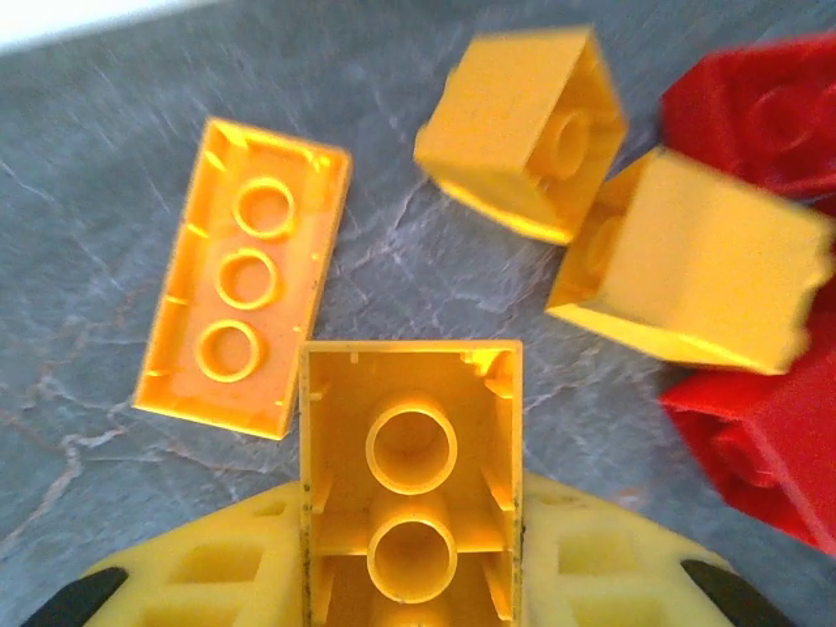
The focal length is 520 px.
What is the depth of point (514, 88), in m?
0.103
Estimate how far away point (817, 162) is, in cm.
11.1
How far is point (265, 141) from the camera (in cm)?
11.2
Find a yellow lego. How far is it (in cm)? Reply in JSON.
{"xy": [520, 140], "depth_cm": 9.8}
